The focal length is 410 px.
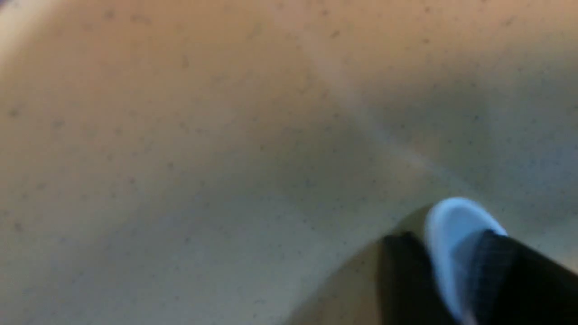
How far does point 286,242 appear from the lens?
12.3 cm

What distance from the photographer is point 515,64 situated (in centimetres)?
11.5

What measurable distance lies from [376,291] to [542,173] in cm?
6.1

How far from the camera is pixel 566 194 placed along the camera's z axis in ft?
0.40

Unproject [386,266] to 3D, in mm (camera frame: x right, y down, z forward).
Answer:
(24, 25, 104)

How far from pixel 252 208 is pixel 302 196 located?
0.01 meters

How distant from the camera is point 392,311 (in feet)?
0.29

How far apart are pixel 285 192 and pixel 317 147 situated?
0.65 inches

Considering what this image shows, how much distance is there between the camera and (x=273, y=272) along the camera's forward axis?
12.5 cm

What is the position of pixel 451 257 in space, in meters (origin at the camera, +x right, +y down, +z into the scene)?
(0.045, 0.025, 0.115)

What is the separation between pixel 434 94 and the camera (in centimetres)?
11.6

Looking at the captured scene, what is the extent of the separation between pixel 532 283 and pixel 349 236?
48mm

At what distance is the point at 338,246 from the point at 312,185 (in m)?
0.02

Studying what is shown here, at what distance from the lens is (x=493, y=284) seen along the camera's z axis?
10.9 centimetres

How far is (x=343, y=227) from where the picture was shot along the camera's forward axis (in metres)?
0.12

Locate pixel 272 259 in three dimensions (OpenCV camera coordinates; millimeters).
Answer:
(-6, 28, 124)

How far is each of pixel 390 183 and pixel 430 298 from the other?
40 millimetres

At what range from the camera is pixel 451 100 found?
0.12 m
